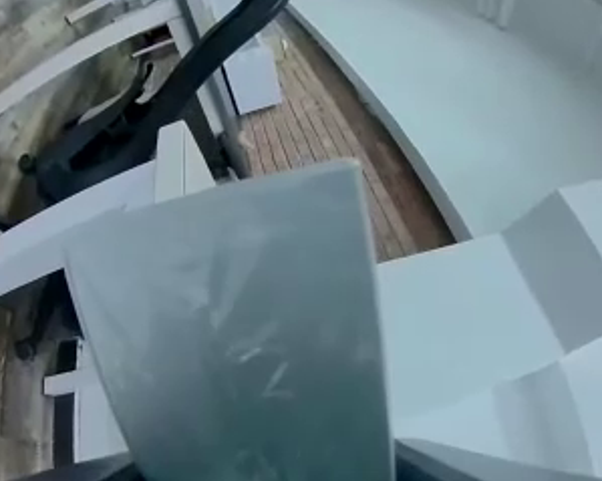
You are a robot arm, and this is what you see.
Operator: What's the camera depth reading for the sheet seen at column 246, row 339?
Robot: 54mm
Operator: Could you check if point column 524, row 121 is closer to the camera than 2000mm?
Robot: Yes
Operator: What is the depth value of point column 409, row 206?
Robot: 1199mm
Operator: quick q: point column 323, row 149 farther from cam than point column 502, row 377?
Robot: Yes
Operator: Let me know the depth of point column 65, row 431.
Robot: 629mm
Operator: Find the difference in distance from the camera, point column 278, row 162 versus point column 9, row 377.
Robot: 881mm
